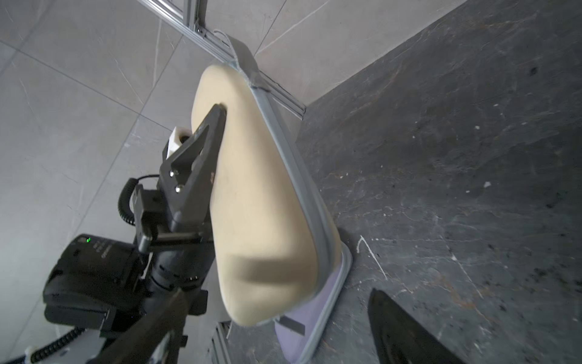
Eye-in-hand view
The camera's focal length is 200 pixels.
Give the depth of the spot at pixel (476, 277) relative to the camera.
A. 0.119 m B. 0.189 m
B.

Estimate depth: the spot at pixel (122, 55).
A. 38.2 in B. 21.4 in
B.

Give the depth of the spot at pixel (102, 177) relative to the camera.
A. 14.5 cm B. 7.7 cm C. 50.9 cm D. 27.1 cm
C.

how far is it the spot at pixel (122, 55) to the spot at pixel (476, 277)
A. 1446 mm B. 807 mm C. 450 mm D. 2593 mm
B.

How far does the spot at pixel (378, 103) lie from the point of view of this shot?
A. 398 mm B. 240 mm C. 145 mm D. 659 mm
A.

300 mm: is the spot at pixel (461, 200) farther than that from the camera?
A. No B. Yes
A.

